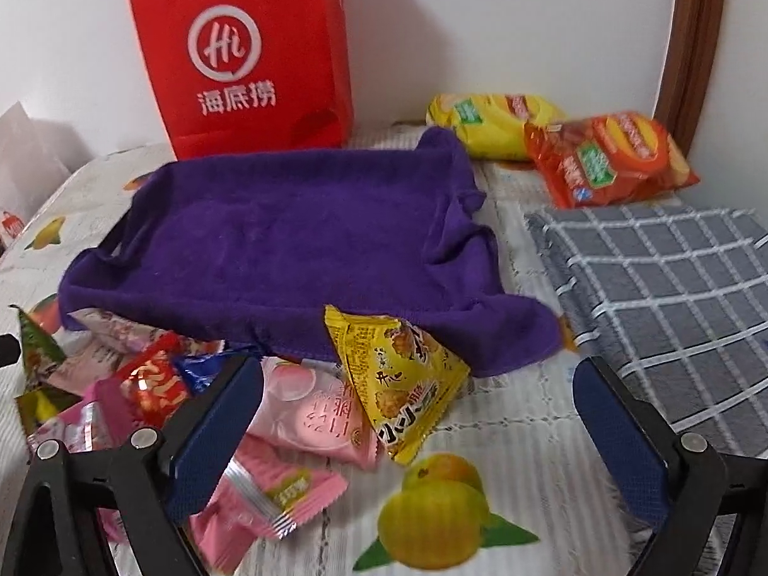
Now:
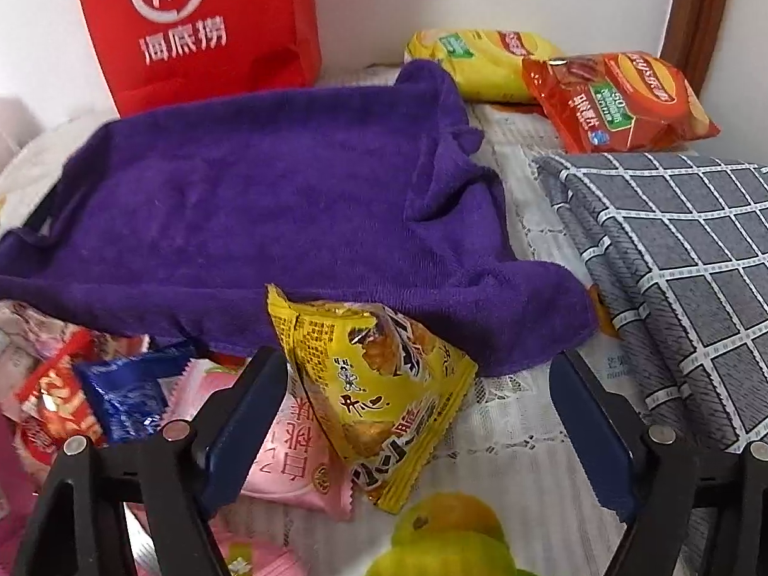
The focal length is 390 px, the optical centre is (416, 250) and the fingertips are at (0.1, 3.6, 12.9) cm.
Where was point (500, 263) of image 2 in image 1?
[488, 296]
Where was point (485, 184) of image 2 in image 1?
[482, 237]
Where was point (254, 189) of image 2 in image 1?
[302, 232]
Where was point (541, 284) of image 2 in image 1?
[517, 312]
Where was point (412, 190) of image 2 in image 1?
[427, 239]
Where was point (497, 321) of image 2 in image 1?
[483, 336]
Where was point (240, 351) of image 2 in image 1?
[296, 353]
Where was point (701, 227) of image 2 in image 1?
[658, 268]
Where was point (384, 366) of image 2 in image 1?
[404, 352]
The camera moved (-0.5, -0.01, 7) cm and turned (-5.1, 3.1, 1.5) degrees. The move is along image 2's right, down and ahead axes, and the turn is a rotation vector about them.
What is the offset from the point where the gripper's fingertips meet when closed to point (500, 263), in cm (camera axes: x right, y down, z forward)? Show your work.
Match in image 1: (488, 296)
Lens distortion: small
With the camera's turn undone = (488, 296) rotated by (5.1, -3.1, -1.5) degrees = (467, 259)
Parallax in x = 467 - 500 = -33 px
Pixels from centre = 467 - 416 = 51 px
Depth = (focal length · move right - pixels from centre · move ahead) / parallax = (390 · (-0.5) - 51 · 7) / (-33) = (-195 - 357) / (-33) = -552 / (-33) = 16.7 cm
Right of the camera = (x - centre x) · depth / focal length = (500 - 416) · 16.7 / 390 = 3.6 cm
Down from the camera = (y - centre y) · depth / focal length = (263 - 250) · 16.7 / 390 = 0.6 cm
From the fingertips = (right, down, depth) - fingertips = (3.6, 0.6, 16.7) - (0.1, 3.6, 12.9) = (3.5, -3.0, 3.8) cm
If I closed now, would that point be between the fingertips? no
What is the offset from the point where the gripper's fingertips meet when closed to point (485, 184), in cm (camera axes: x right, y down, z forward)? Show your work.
Match in image 1: (482, 237)
Lens distortion: small
With the camera's turn undone = (482, 237) rotated by (5.1, -3.1, -1.5) degrees = (460, 201)
Parallax in x = 460 - 485 = -25 px
Pixels from centre = 460 - 416 = 44 px
Depth = (focal length · move right - pixels from centre · move ahead) / parallax = (390 · (-0.5) - 44 · 7) / (-25) = (-195 - 308) / (-25) = -503 / (-25) = 20.1 cm
Right of the camera ≈ 3.7 cm
Down from the camera ≈ -3.5 cm
From the fingertips = (right, down, depth) - fingertips = (3.7, -3.5, 20.1) - (0.1, 3.6, 12.9) = (3.6, -7.1, 7.2) cm
If I closed now, would that point be between the fingertips? no
